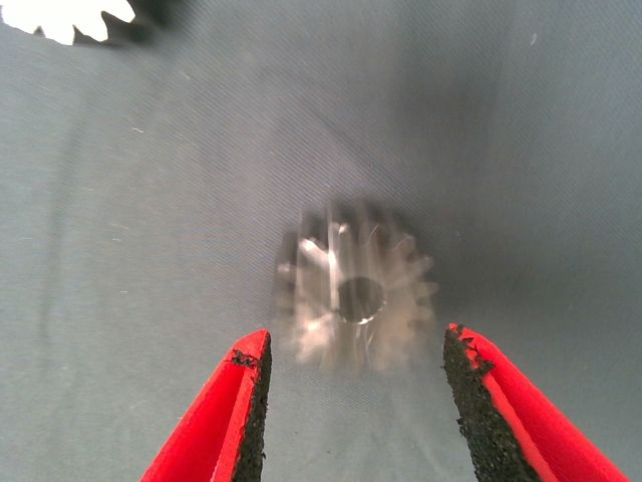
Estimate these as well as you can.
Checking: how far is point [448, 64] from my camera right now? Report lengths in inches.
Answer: About 4.8 inches
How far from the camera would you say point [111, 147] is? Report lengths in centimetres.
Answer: About 12.6 centimetres
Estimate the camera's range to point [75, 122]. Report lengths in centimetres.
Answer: About 12.2 centimetres
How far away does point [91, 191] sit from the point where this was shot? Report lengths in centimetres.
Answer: About 13.1 centimetres
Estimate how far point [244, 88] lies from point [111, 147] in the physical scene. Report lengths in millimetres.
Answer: About 48 millimetres
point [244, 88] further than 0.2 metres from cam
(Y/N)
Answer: N
